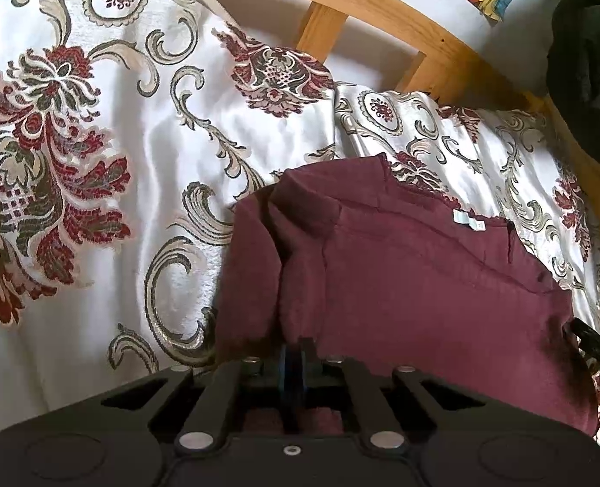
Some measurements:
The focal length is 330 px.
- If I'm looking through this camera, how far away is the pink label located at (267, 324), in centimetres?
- I don't see any pink label in this image.
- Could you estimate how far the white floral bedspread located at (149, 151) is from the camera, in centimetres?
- 20.4 cm
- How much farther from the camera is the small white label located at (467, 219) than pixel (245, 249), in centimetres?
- 11.4 cm
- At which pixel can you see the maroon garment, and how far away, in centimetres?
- (419, 282), 24.7 cm
